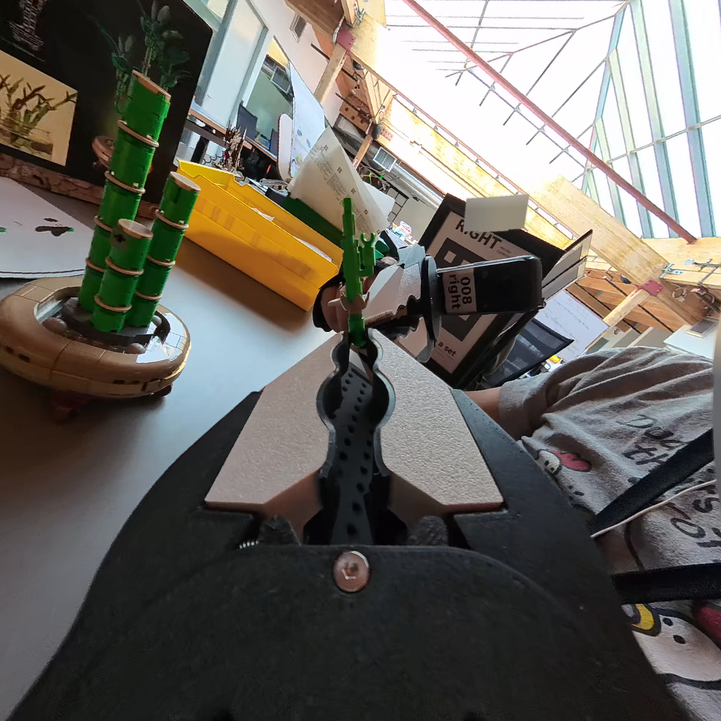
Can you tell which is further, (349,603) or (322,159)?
(322,159)

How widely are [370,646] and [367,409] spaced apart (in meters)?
0.328

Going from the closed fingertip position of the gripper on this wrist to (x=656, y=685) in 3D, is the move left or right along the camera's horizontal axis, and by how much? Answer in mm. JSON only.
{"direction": "right", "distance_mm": 41}

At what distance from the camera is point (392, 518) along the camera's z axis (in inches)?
10.26

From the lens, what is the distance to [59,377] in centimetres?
16.4

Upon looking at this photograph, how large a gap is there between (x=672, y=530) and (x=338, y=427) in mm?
289

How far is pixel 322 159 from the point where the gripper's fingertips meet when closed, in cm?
77.2

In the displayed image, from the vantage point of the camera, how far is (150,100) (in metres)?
0.148

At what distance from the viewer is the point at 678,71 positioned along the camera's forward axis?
4.301 m

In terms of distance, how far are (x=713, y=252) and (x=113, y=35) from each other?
7144mm

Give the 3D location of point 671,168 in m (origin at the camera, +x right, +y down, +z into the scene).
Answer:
(5.109, -3.154, 4.967)

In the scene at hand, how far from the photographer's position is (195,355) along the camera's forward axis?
29.8 centimetres

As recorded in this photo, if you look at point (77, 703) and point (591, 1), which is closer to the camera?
point (77, 703)

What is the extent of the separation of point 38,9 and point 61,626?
1.668 feet

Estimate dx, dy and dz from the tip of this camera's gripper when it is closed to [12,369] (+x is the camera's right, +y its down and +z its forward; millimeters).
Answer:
(-185, 19, 9)

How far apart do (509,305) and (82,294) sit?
0.306 meters

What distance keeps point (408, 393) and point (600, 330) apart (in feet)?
14.258

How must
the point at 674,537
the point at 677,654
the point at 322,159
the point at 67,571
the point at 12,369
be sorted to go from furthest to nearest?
the point at 322,159 → the point at 674,537 → the point at 677,654 → the point at 12,369 → the point at 67,571

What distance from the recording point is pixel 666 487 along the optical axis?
26.2 cm

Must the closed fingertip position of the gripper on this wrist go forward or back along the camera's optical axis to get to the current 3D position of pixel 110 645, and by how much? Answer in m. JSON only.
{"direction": "back", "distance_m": 0.110}

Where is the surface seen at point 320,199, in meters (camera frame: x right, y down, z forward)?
(-0.106, -0.425, 0.798)

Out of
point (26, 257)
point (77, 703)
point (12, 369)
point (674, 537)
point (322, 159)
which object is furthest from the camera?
point (322, 159)

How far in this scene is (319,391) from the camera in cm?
9.5

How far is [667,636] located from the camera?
208 millimetres

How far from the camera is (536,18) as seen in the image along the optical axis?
470.0 cm

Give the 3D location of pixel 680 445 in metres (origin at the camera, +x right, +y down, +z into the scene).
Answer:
(0.313, 0.084, 0.296)
